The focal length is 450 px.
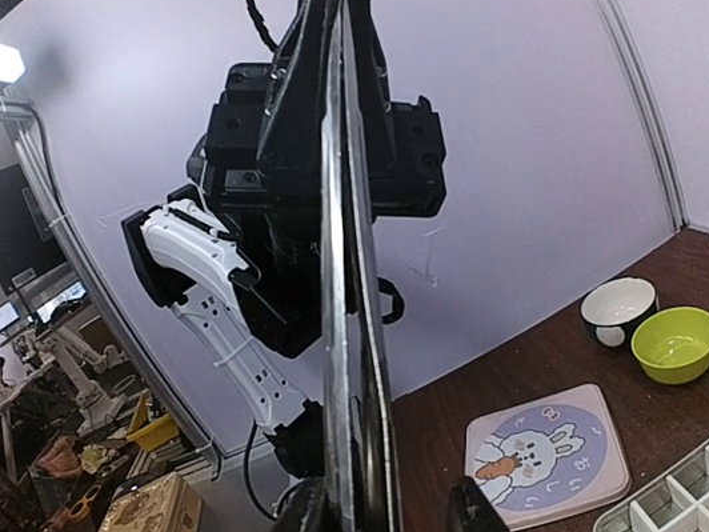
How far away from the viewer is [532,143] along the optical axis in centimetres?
70.0

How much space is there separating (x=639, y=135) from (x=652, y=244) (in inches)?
8.74

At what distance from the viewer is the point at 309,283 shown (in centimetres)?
26.8

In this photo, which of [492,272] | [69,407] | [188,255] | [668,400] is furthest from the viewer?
[69,407]

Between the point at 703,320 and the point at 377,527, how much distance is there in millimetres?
556

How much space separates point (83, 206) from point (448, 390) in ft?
2.161

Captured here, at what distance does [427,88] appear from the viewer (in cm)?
66.4

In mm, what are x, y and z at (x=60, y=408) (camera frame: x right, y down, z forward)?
(-2585, 1255, 3272)

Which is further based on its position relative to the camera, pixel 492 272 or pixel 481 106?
pixel 492 272

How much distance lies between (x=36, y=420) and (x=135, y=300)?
348.2cm

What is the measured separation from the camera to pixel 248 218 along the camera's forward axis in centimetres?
26.8

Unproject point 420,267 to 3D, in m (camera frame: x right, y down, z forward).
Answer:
(0.108, 0.002, 0.737)

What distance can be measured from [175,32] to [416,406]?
2.263ft

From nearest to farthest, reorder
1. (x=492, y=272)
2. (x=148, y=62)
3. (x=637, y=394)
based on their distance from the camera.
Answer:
(x=637, y=394) < (x=148, y=62) < (x=492, y=272)

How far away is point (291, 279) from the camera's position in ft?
0.892

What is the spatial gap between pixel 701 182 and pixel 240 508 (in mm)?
967

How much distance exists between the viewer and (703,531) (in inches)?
9.50

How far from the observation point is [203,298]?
1.609 ft

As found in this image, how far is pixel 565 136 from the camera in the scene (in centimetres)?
70.2

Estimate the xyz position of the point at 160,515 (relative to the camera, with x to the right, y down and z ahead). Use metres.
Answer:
(-0.298, 0.377, 0.575)

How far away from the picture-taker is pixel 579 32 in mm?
655

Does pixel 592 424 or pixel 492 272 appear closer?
pixel 592 424
